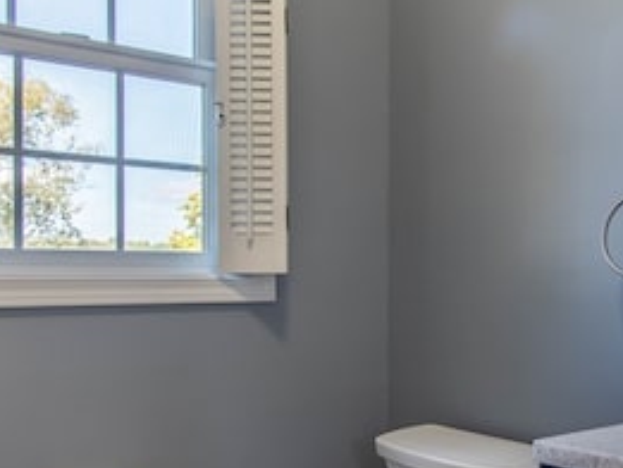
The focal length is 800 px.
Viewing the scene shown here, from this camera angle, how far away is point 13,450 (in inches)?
66.0

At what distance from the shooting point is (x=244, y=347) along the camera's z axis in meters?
1.94

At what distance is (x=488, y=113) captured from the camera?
1860 millimetres

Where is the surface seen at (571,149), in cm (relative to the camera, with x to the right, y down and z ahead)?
(54, -18, 162)

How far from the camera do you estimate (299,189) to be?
2.04m

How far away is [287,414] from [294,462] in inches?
4.9

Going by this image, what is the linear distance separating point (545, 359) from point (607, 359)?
171 millimetres

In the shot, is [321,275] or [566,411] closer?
[566,411]

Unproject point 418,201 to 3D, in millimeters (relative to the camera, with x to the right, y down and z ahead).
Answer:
(282, -82, 2067)

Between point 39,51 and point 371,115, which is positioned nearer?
point 39,51

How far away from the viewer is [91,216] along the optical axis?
1.88 meters

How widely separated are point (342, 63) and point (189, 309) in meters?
0.76

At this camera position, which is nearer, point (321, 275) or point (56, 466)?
point (56, 466)

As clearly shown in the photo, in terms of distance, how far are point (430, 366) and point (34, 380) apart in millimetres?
896

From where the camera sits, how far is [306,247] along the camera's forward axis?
2.04m

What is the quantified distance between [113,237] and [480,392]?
904 millimetres

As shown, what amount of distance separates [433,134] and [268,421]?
2.70 feet

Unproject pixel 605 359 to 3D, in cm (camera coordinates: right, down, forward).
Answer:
(59, 25, 151)

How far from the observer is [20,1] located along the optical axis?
183 centimetres

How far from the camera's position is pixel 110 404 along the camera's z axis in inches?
70.0

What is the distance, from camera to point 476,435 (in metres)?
1.74
